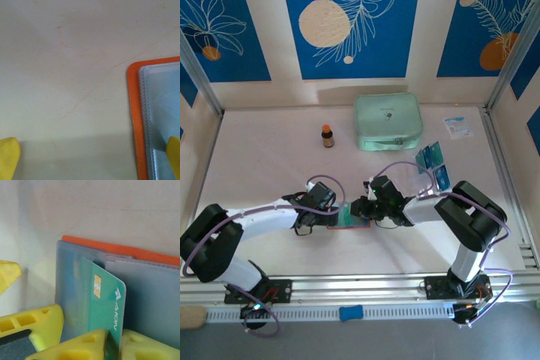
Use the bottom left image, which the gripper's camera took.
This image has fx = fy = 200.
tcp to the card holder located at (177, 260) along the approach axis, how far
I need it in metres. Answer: 0.006 m or so.
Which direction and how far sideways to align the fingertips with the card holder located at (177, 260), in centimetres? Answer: It's 2.6 cm right.
